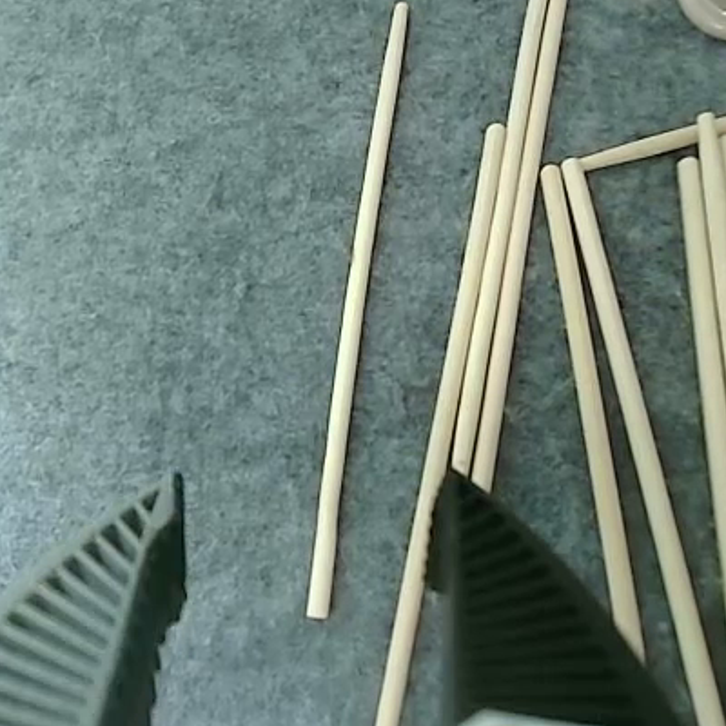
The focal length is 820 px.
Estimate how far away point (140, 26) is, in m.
0.284
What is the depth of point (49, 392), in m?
0.253
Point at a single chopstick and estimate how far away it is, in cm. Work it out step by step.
Pixel: (356, 311)
Edge pixels: (315, 617), (397, 4)
Size in the image = √((397 − 315)² + (617 − 4)²) = 618 px
Physical size ≈ 19.3 cm
Distance = focal length × physical size ÷ size in the image = 820 × 19.3 ÷ 618 = 25.6 cm
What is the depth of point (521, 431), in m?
0.227
